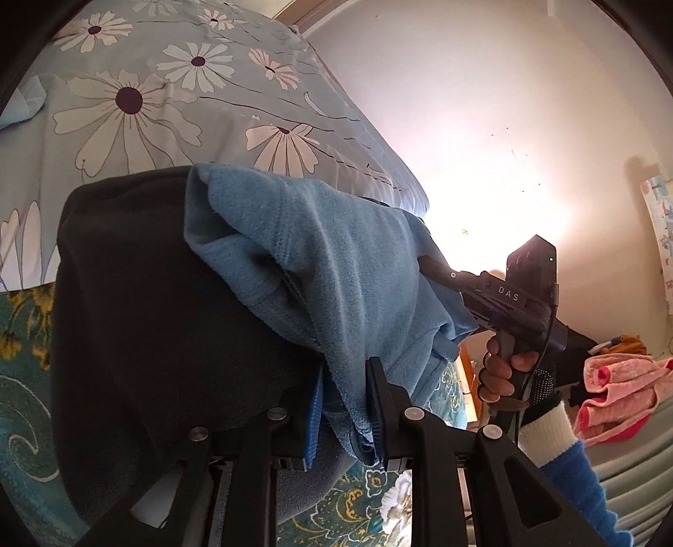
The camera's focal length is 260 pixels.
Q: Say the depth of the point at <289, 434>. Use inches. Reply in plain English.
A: The depth is 2.9 inches.
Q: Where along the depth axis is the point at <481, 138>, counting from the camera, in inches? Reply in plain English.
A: The point at <481, 138> sits about 46.7 inches away.
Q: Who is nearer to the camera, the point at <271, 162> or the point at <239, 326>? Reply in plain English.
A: That would be the point at <239, 326>.
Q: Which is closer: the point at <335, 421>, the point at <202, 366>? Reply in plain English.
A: The point at <202, 366>, I think.
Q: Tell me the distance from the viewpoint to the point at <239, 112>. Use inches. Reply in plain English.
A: 12.4 inches from the camera.
